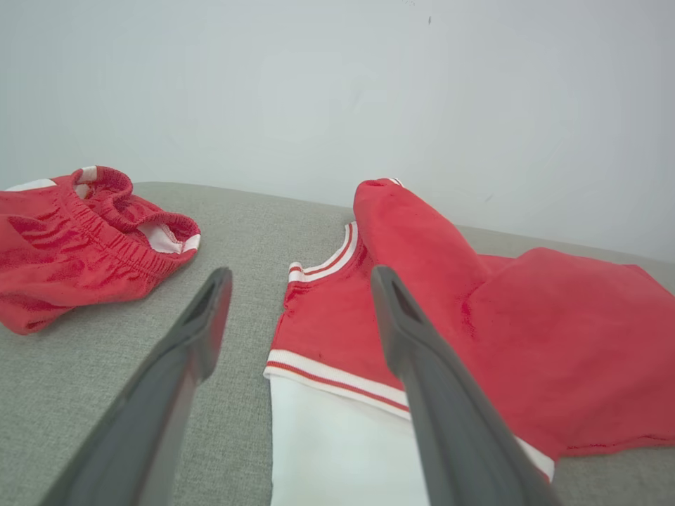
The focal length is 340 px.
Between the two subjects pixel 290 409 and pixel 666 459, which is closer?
pixel 290 409

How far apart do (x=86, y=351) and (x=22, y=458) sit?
6.9 cm

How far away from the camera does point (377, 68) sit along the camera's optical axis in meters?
0.549

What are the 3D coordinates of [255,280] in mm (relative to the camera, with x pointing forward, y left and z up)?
(282, 69, -24)

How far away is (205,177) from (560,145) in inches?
24.45

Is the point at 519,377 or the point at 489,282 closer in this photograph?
the point at 519,377

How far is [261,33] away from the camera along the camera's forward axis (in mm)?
523

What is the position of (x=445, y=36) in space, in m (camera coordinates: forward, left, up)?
(0.531, -0.161, 0.323)

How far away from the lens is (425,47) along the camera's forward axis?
21.17 inches

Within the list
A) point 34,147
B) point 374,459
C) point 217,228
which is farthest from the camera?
point 34,147

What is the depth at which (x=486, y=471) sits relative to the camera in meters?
0.057

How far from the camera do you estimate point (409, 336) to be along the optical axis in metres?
0.083

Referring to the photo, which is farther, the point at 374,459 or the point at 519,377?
the point at 519,377

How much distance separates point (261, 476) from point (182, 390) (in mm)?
127

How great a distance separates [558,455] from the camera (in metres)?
0.192

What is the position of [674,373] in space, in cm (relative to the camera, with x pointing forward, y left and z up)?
(25.8, -24.8, -8.9)

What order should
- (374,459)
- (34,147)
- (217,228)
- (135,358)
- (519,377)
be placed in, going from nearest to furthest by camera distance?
(374,459) < (135,358) < (519,377) < (217,228) < (34,147)

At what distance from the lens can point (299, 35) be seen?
0.526 metres

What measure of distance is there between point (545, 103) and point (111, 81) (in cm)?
72.0

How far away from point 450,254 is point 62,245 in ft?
1.027

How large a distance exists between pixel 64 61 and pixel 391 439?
2.437 feet

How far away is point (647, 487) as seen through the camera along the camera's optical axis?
0.197 meters

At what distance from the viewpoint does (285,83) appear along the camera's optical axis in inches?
21.86
